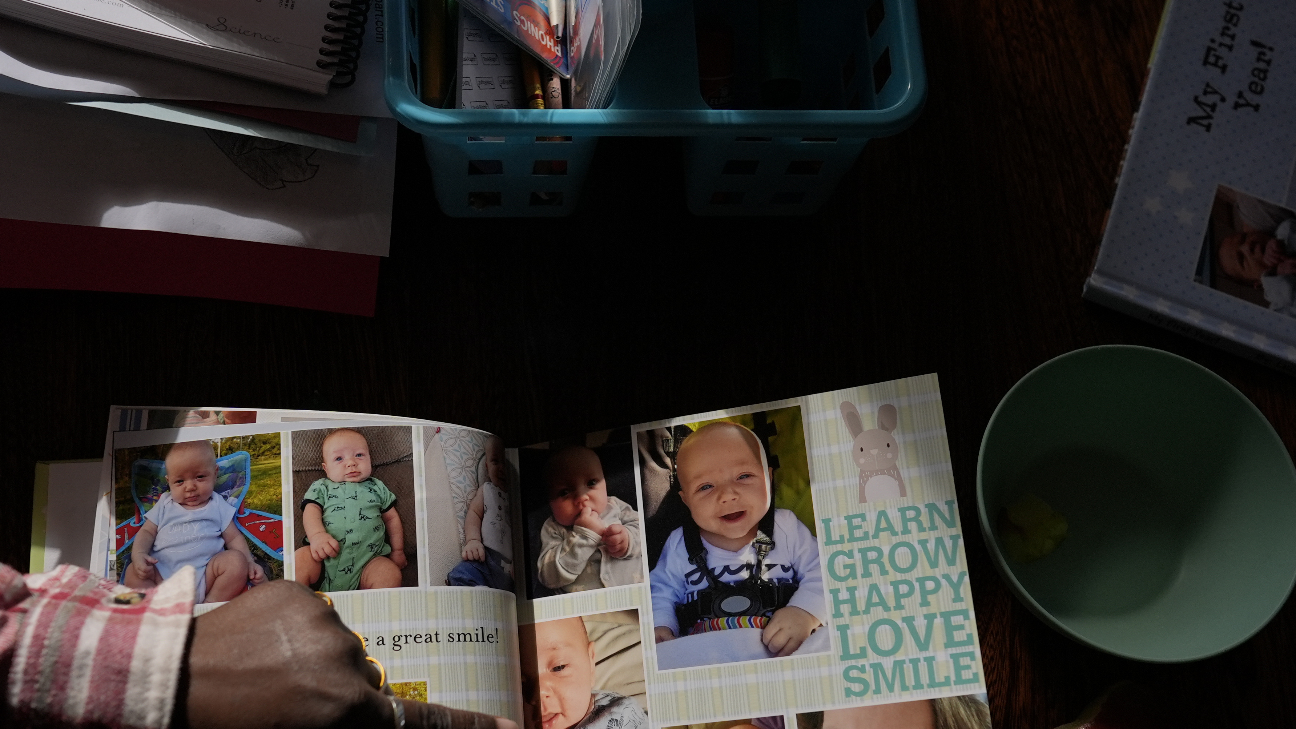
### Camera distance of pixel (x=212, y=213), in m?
Roughly 0.618 m.

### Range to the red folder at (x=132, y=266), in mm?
About 630 mm.

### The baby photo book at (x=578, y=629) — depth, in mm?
Approximately 604 mm.

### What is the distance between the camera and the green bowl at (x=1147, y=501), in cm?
About 62.0 cm.

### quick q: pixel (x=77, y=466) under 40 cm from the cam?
Nope.

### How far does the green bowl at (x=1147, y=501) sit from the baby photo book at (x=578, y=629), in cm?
Roughly 24.8 cm in a straight line.

